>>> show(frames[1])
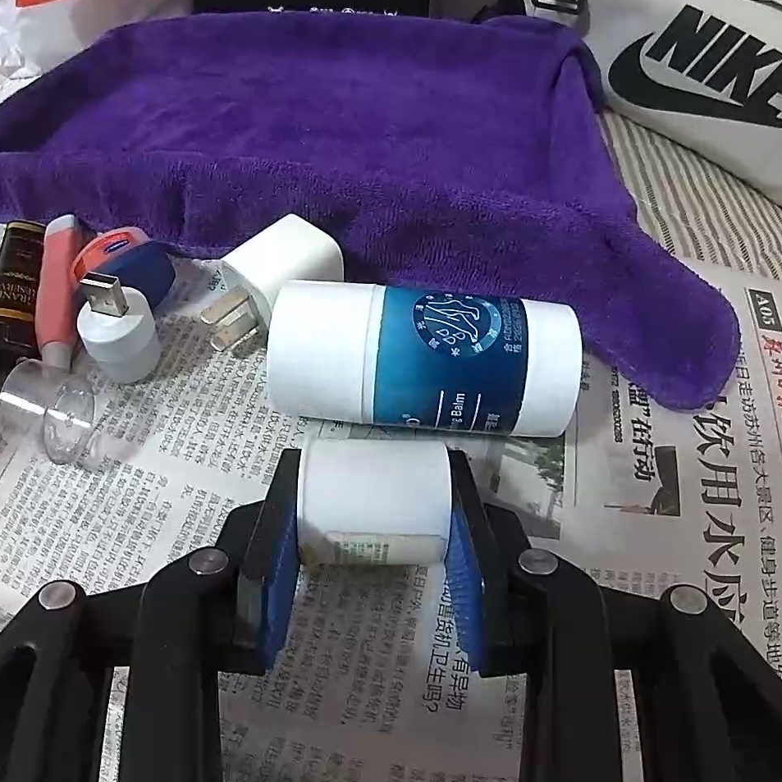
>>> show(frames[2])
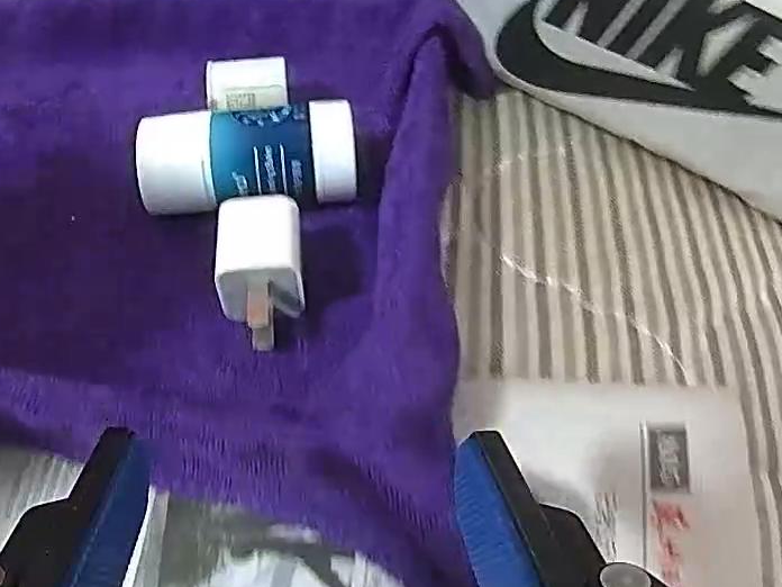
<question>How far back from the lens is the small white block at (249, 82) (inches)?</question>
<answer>approx. 10.3in</answer>
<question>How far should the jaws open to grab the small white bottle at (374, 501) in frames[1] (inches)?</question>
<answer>approx. 1.2in</answer>
